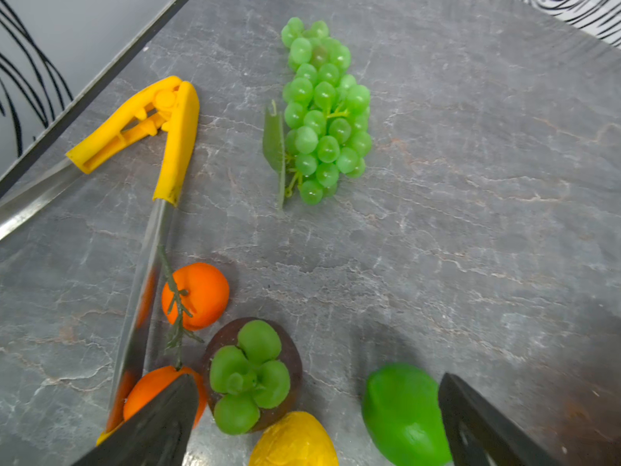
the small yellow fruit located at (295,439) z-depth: 14 centimeters
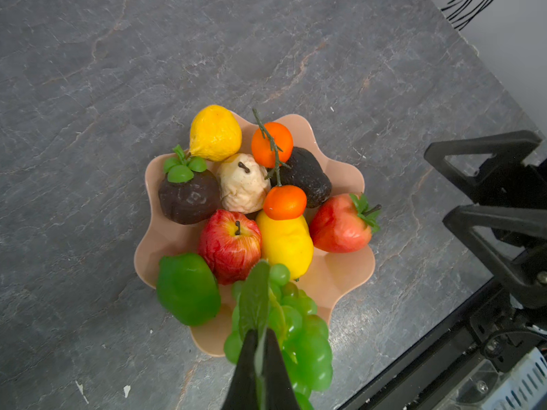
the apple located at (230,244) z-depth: 21 centimeters
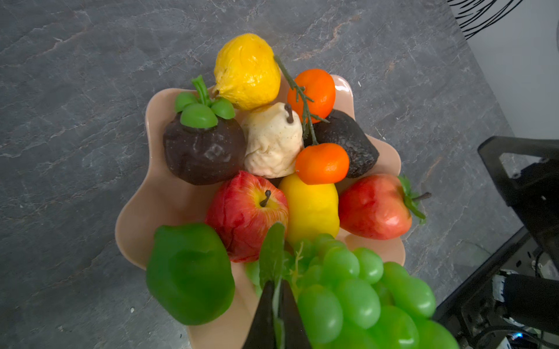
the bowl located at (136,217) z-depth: 14 centimeters
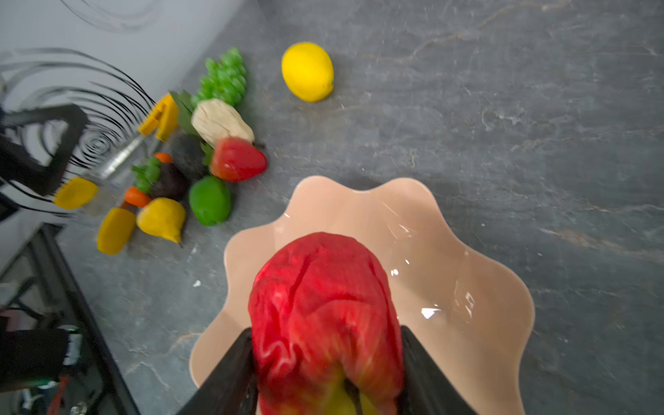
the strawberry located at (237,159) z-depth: 32 centimeters
